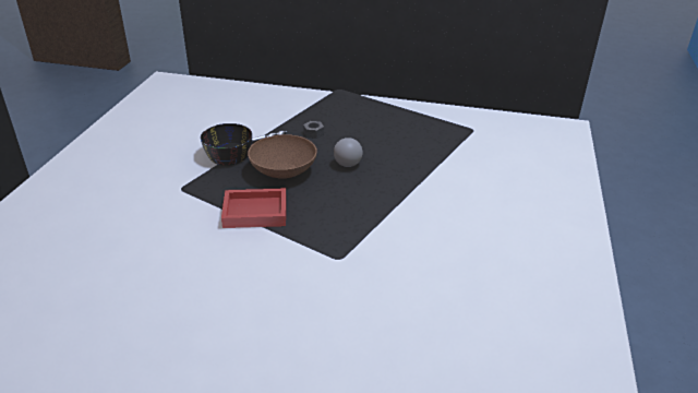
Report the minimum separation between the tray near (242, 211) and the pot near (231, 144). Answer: 108 mm
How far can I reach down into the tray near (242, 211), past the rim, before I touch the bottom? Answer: 14 mm
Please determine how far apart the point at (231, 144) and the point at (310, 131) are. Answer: 165 mm
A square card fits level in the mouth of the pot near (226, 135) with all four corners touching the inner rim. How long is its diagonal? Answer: 99 mm
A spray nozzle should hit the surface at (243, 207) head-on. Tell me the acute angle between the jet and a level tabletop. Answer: 90 degrees
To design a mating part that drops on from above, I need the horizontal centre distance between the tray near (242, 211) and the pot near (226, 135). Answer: 208 mm
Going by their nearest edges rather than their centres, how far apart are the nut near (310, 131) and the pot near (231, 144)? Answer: 122 mm
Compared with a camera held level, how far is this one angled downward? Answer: 35 degrees
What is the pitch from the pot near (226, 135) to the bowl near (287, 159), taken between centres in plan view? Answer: 129 mm
